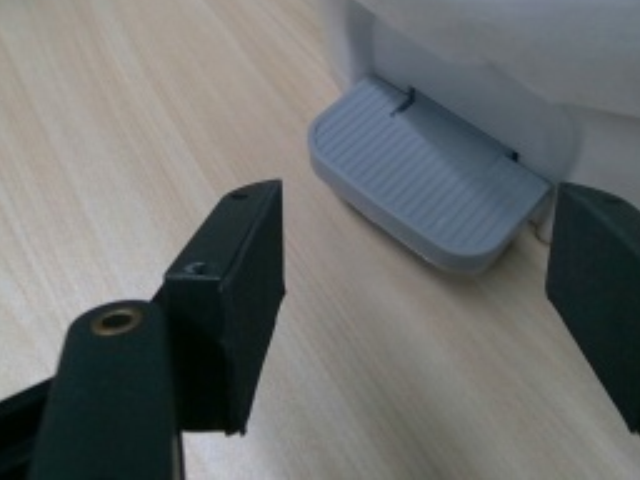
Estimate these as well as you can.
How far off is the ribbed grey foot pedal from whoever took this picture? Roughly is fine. 0.16 m
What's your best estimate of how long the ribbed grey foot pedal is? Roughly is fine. 0.07 m
